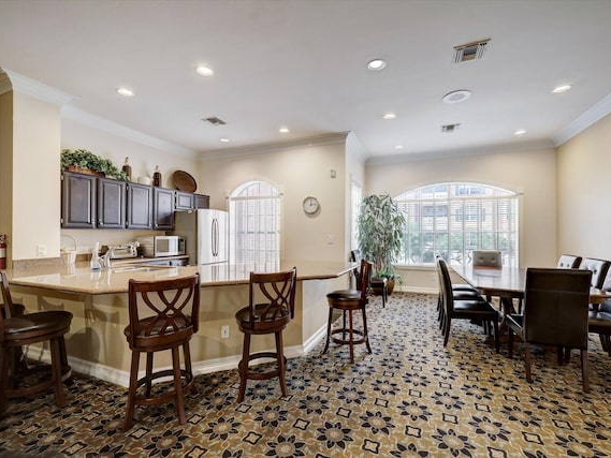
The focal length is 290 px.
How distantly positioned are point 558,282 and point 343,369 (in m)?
2.03

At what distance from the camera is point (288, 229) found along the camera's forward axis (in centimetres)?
545

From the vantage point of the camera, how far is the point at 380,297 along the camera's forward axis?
583 cm

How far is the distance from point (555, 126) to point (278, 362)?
18.4 feet

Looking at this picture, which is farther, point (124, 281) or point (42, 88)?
point (42, 88)

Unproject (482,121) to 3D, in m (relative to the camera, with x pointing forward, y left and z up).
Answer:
(4.49, -2.77, 1.68)

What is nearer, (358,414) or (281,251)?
(358,414)

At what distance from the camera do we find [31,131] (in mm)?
3353

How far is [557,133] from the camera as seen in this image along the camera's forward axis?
497cm

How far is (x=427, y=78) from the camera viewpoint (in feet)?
10.6

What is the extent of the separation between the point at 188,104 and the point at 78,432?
144 inches

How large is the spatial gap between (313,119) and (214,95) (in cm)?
147

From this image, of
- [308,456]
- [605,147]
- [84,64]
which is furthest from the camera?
[605,147]

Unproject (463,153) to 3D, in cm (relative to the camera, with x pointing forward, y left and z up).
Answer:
(592, -325, 155)

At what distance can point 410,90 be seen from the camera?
3526 millimetres

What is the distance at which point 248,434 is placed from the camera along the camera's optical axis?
1895 millimetres

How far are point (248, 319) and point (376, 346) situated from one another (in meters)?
1.78

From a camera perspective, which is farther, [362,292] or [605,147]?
[605,147]

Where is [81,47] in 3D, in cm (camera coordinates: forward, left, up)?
(270, 211, 171)

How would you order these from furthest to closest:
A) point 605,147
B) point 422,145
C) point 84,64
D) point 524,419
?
point 422,145, point 605,147, point 84,64, point 524,419

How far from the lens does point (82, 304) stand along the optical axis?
8.69ft

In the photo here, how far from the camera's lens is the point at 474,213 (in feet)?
19.7

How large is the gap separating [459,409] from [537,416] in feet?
1.72
